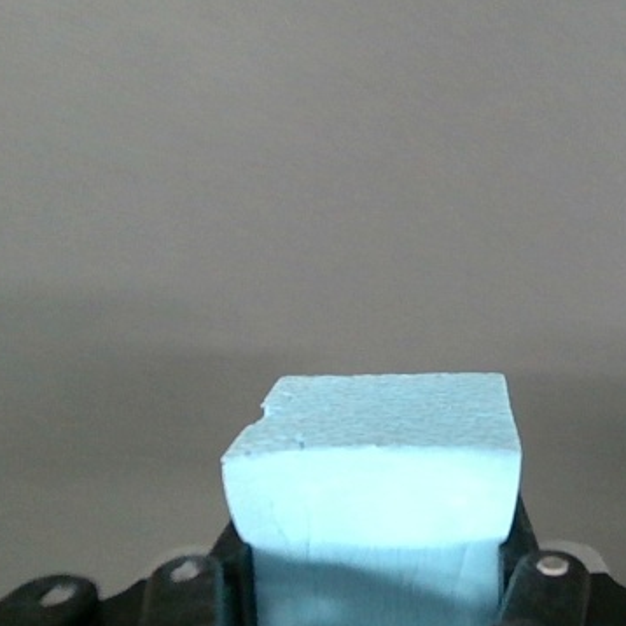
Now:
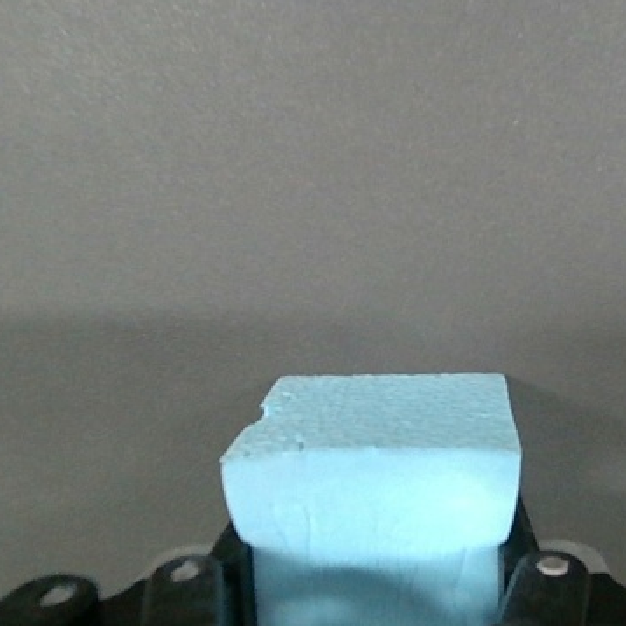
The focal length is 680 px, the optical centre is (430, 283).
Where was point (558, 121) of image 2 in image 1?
[623, 280]
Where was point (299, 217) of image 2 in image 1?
[498, 316]
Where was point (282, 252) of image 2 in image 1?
[488, 331]
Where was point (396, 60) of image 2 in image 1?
[552, 247]
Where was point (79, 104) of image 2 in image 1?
[396, 255]
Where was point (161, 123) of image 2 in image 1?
[436, 267]
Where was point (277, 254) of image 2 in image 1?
[486, 332]
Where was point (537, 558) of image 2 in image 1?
on the gripper
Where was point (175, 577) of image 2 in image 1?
on the gripper
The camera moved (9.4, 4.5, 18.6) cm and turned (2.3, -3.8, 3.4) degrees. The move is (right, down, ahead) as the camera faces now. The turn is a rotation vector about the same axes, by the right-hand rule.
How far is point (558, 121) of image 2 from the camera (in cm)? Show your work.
Same point in image 1: (623, 280)
Lens distortion: small
Corrected for the turn = (623, 280) rotated by (-2.3, 3.8, -3.4) degrees = (673, 294)
Disparity in y = 294 - 121 = 173 px
Pixels from centre = 294 - 283 = 11 px
Depth = (focal length * move down - pixels from centre * move ahead) / disparity = (680 * 4.5 - 11 * 18.6) / 173 = (3060 - 204.6) / 173 = 2855.4 / 173 = 16.5 cm
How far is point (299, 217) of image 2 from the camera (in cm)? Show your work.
Same point in image 1: (498, 316)
Lens distortion: small
Corrected for the turn = (498, 316) rotated by (-2.3, 3.8, -3.4) degrees = (547, 338)
Disparity in x = 547 - 299 = 248 px
Pixels from centre = 547 - 430 = 117 px
Depth = (focal length * move right - pixels from centre * move ahead) / disparity = (680 * 9.4 - 117 * 18.6) / 248 = (6392 - 2176.2) / 248 = 4215.8 / 248 = 17.0 cm
